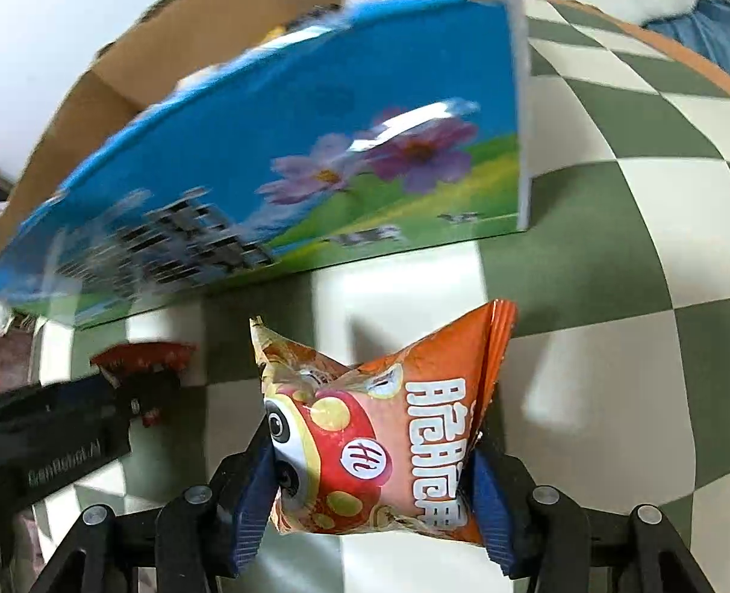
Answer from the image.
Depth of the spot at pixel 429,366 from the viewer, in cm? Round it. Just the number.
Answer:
9
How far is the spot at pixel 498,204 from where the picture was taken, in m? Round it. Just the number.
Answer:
0.13
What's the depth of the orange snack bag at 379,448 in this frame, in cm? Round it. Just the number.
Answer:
9
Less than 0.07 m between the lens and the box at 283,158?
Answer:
no
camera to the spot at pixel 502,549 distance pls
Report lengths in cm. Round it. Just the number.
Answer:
6
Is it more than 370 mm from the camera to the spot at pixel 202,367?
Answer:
no
